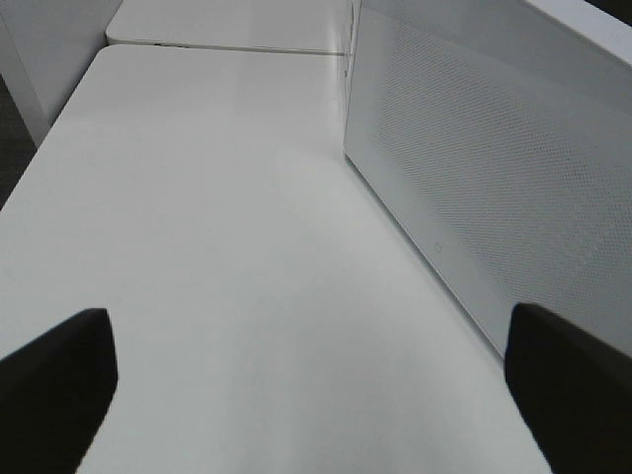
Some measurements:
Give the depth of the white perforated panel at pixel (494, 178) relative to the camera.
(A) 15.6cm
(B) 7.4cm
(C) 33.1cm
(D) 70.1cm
C
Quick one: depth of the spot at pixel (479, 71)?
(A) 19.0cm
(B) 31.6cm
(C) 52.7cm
B
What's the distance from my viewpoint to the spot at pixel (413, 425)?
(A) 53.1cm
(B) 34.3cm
B
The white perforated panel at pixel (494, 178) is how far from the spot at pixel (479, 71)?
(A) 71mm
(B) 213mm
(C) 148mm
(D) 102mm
A
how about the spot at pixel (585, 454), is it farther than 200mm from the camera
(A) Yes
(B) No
B
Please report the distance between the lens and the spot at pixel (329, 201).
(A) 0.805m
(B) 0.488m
B
